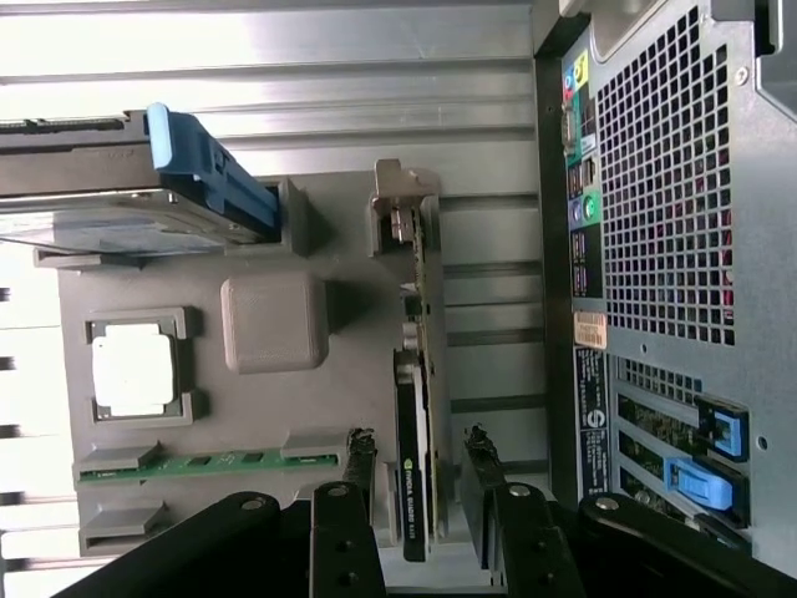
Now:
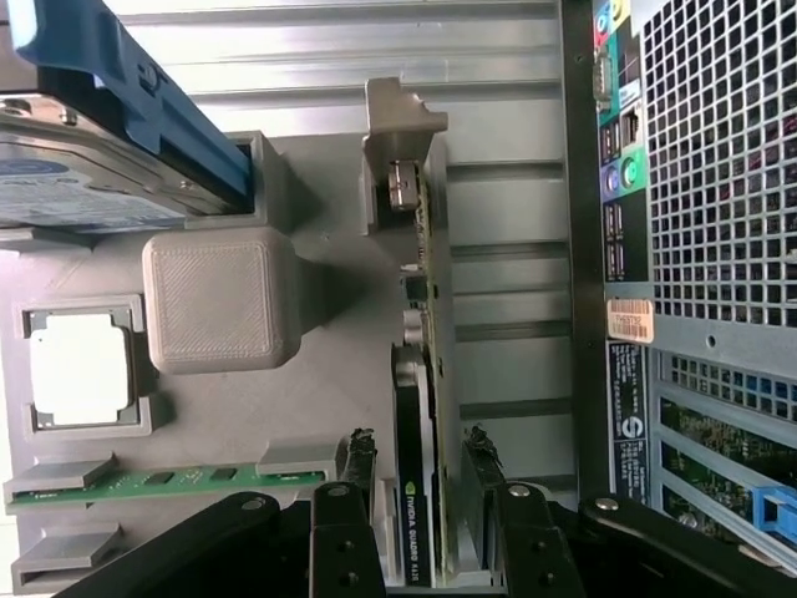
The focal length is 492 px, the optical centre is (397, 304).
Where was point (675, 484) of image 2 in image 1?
[631, 466]
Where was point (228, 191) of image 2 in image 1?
[262, 226]
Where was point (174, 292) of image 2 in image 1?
[244, 317]
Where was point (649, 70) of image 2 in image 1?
[602, 128]
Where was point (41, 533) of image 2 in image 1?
[98, 508]
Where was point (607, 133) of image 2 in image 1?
[573, 173]
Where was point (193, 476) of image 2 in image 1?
[227, 459]
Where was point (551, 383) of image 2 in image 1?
[527, 381]
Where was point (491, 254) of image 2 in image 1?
[477, 272]
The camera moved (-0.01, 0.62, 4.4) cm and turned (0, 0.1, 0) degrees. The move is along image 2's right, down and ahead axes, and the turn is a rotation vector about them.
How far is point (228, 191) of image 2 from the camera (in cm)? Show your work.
Match in image 1: (262, 226)
Lens distortion: small
Corrected for the turn = (262, 226) rotated by (0, -0.1, 0) degrees = (261, 226)
Parallax in y = 226 − 191 = 35 px
Pixels from centre = 226 − 304 = -78 px
Depth = (focal length × move down − pixels from centre × move ahead) ÷ parallax = (492 × 0.62 − (-78) × 4.4) ÷ 35 = (305.04 − (-343.2)) ÷ 35 = 648.24 ÷ 35 = 18.5 cm
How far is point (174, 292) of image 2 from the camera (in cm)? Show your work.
Match in image 1: (244, 317)
Lens distortion: small
Corrected for the turn = (244, 317) rotated by (0, -0.1, 0) degrees = (243, 317)
Parallax in x = 243 − 174 = 69 px
Pixels from centre = 243 − 397 = -154 px
Depth = (focal length × move right − pixels from centre × move ahead) ÷ parallax = (492 × (-0.01) − (-154) × 4.4) ÷ 69 = (-4.92 − (-677.6)) ÷ 69 = 672.68 ÷ 69 = 9.7 cm
